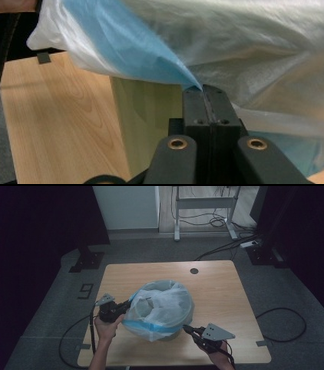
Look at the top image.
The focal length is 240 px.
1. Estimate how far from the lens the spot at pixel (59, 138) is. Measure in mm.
302 millimeters
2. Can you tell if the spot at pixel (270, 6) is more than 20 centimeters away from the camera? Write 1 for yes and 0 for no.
0
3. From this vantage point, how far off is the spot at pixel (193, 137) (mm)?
78 millimeters
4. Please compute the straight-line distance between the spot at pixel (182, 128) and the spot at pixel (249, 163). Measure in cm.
3 centimeters
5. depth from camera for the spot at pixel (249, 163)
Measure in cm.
6 centimeters
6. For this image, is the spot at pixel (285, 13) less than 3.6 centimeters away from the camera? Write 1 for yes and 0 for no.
0
